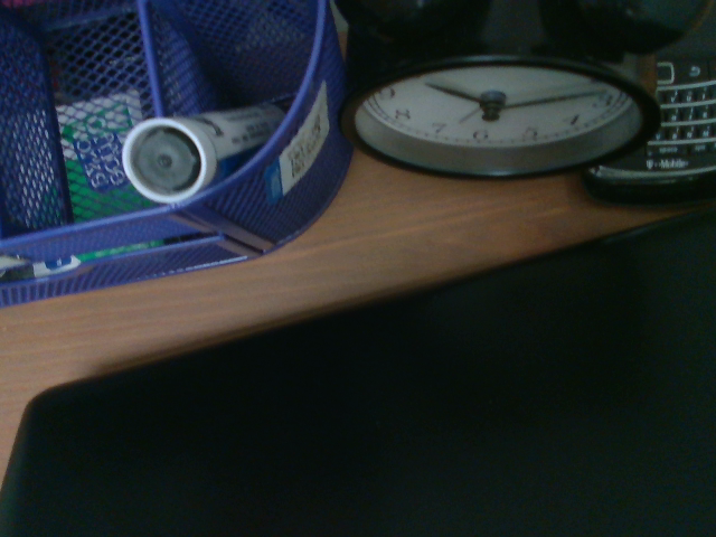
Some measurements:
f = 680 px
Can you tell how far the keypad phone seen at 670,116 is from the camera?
I'd say 9.5 inches.
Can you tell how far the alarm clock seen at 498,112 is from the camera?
I'd say 8.2 inches.
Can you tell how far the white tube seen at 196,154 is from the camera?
I'd say 5.7 inches.
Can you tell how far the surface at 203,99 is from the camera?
I'd say 8.1 inches.
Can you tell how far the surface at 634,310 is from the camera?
I'd say 9.0 inches.
